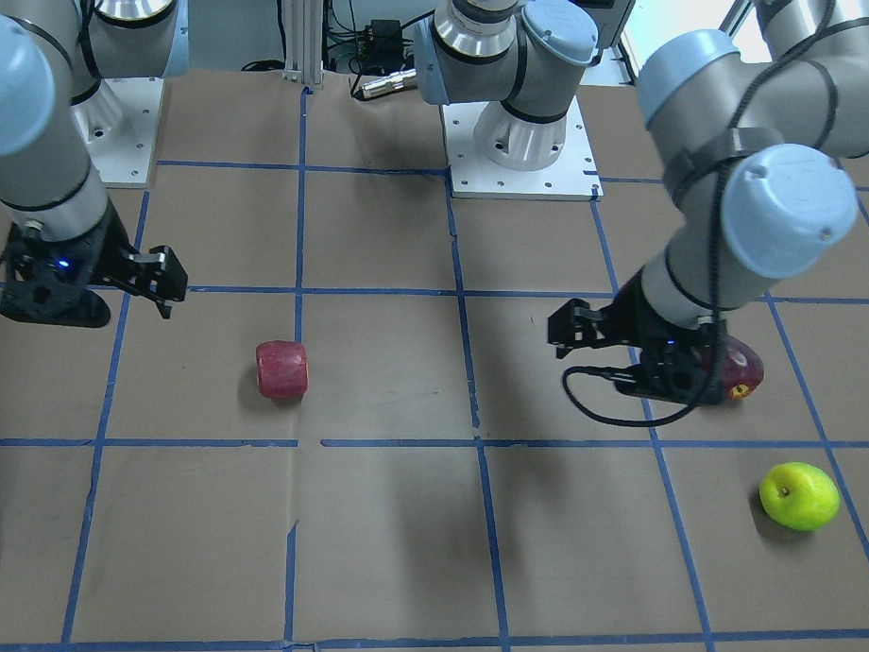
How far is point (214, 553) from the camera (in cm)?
77.8
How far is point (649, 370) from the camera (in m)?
0.540
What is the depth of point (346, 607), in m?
0.756
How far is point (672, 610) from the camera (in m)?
0.768
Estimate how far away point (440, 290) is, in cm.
98.5
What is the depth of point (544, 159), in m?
1.084
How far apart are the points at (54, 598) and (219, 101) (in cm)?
83.5
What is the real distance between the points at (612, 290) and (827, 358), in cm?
31.3
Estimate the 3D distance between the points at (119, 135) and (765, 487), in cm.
107.6
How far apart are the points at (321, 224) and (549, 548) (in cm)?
57.2
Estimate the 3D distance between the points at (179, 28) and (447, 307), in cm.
54.6
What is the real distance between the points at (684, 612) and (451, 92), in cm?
74.1
